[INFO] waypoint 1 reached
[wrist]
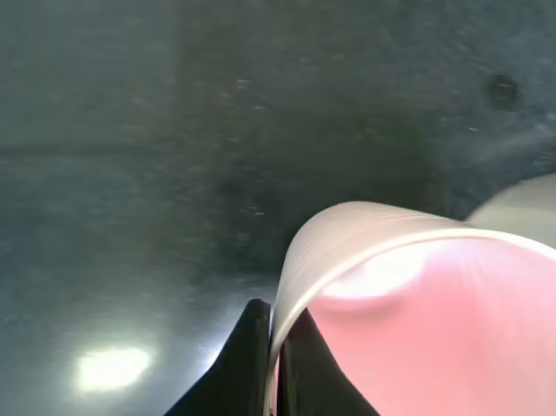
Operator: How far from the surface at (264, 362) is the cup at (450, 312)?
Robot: around 95 mm
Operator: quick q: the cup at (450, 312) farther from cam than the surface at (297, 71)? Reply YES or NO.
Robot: NO
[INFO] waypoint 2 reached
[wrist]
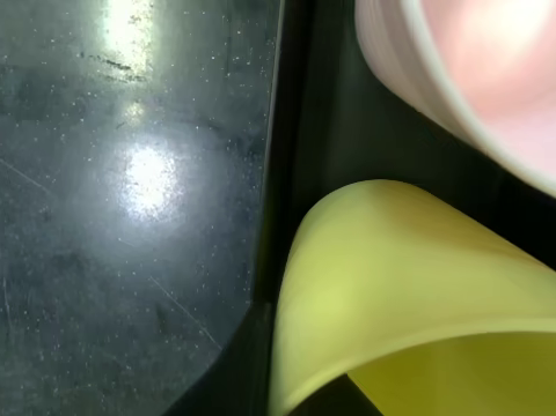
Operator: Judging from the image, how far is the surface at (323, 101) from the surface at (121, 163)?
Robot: around 75 mm
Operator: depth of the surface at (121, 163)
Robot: around 134 mm
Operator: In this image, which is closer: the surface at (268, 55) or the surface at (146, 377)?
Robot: the surface at (268, 55)
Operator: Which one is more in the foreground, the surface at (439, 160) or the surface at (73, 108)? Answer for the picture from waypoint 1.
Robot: the surface at (73, 108)
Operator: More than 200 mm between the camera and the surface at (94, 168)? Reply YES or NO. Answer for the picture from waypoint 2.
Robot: NO
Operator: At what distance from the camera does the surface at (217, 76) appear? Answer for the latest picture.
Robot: around 126 mm
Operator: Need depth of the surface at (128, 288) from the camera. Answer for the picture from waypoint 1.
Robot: around 156 mm
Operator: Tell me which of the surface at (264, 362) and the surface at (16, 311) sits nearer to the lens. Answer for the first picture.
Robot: the surface at (264, 362)
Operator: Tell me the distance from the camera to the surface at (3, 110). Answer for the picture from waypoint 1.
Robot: around 147 mm
